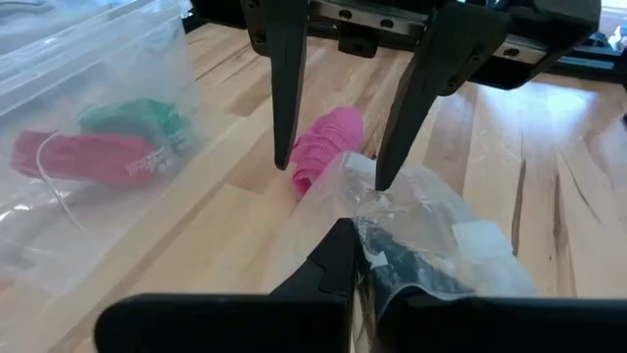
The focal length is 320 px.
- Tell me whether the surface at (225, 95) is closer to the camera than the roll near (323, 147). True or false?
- False
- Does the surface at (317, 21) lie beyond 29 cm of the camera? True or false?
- False
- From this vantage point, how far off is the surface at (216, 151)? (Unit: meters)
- 0.361 m
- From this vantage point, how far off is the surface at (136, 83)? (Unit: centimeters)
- 31.0 cm
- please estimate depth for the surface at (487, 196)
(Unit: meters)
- 0.308 m
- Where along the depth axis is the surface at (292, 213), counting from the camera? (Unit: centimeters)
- 29.2 cm
